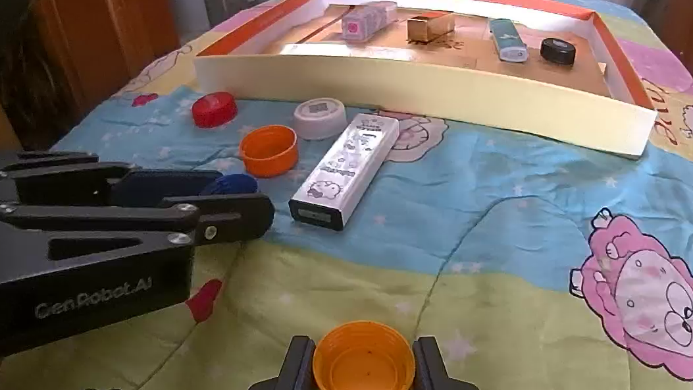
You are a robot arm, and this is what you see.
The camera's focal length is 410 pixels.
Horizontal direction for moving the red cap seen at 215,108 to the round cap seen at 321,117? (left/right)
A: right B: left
A
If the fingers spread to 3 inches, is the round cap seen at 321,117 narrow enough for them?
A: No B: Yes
B
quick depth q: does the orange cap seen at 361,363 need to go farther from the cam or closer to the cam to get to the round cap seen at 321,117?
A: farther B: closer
A
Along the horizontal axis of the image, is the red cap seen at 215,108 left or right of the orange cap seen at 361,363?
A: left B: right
A
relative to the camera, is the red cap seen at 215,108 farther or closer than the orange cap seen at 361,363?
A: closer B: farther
B
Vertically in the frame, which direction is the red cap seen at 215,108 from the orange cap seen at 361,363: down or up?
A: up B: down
A
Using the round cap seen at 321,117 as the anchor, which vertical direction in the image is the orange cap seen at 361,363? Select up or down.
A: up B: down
B
